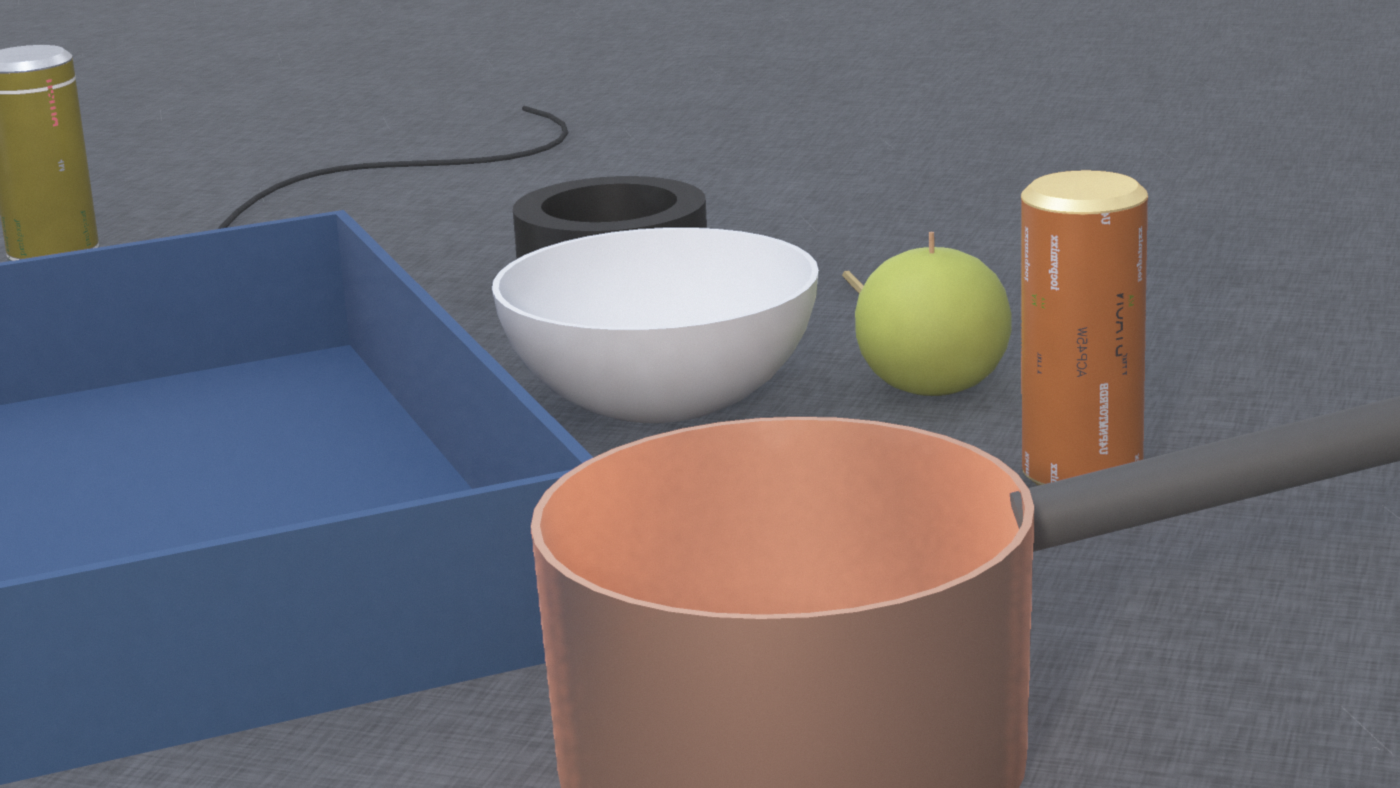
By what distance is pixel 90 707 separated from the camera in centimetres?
87.1

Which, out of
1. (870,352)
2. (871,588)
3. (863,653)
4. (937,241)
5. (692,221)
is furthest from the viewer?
(937,241)

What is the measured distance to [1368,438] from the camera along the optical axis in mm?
821

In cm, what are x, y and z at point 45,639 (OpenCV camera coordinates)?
(-23.0, 8.6, 85.7)

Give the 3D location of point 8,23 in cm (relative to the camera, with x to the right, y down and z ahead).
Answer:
(-61.2, -32.8, 215.4)

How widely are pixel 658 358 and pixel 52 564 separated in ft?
0.924

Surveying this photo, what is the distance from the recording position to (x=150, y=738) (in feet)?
2.900

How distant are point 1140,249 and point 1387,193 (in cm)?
49.4

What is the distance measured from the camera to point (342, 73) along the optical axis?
1.904 m

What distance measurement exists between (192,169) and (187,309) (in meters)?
0.427

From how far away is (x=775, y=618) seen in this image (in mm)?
747

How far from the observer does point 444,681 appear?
0.922m

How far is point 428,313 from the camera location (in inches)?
43.81

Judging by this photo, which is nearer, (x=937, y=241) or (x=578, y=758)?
(x=578, y=758)

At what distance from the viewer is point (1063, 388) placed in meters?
1.042

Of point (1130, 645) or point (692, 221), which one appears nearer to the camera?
point (1130, 645)

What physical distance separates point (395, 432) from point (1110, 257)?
14.07 inches
